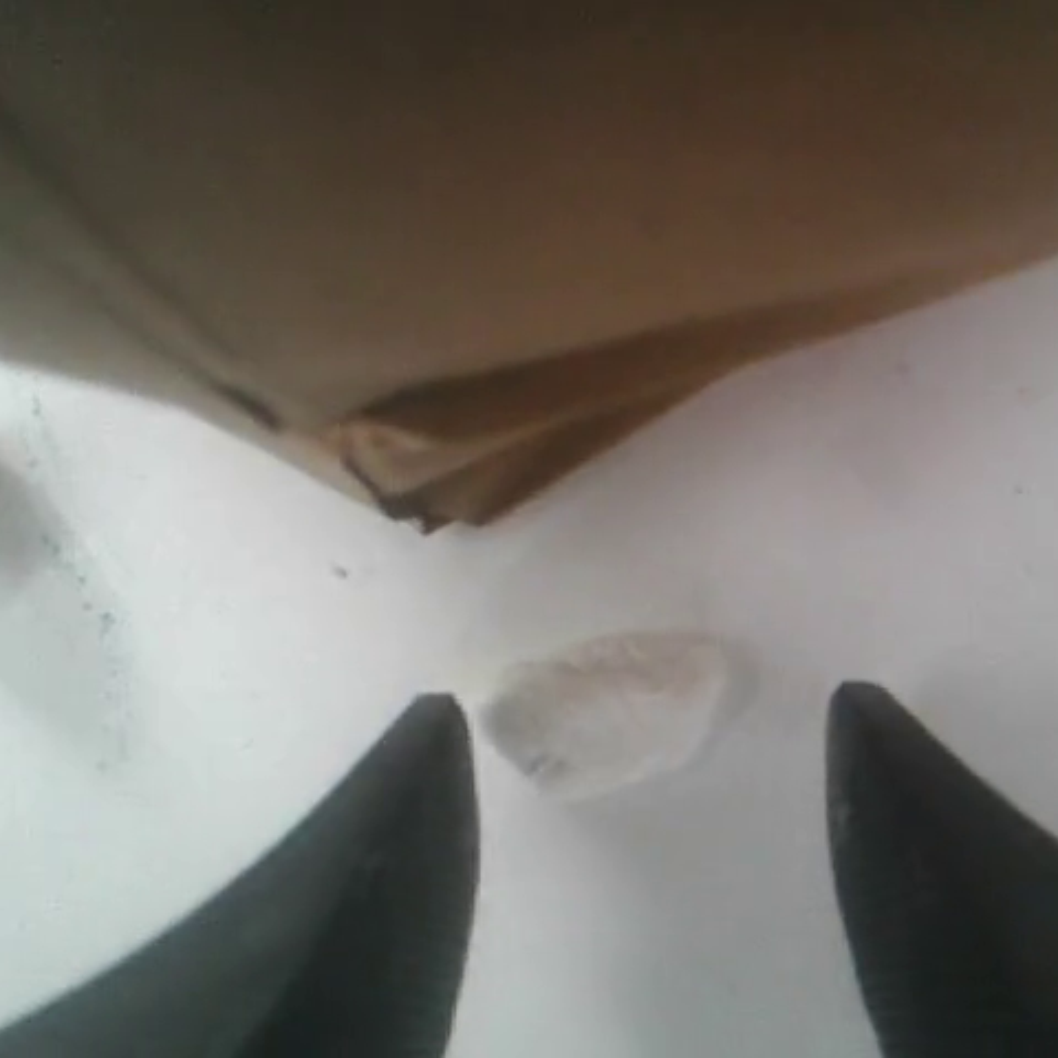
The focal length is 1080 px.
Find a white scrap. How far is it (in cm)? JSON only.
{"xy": [600, 713], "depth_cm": 13.8}
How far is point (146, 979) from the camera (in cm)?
6.9
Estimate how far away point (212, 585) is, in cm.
14.0
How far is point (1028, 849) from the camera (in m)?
0.082
